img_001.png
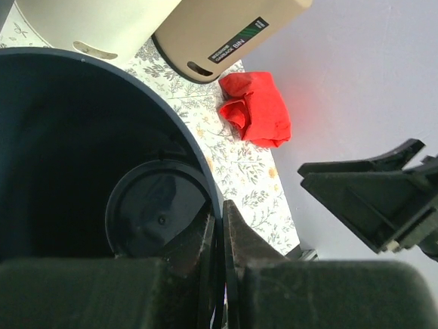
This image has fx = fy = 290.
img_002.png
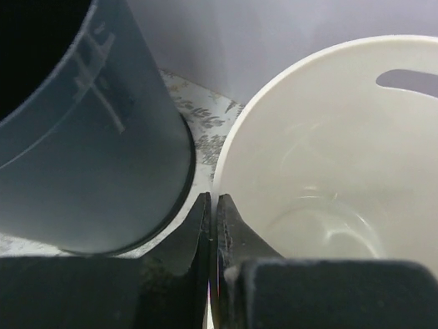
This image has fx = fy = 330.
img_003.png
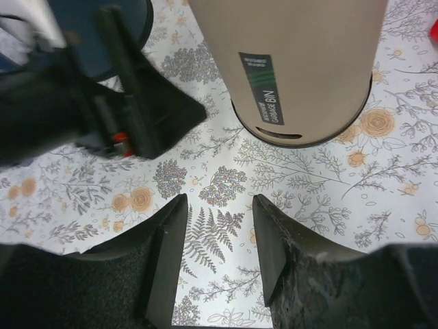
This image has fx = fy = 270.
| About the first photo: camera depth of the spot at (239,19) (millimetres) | 474 |
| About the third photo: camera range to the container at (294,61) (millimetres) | 208 |
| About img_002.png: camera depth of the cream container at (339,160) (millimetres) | 211 |
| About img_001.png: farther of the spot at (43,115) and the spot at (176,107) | spot at (176,107) |
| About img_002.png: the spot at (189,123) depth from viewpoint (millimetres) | 439 |
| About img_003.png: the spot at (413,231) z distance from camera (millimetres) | 306 |
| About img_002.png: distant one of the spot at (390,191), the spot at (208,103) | spot at (208,103) |
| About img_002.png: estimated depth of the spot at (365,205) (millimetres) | 218 |
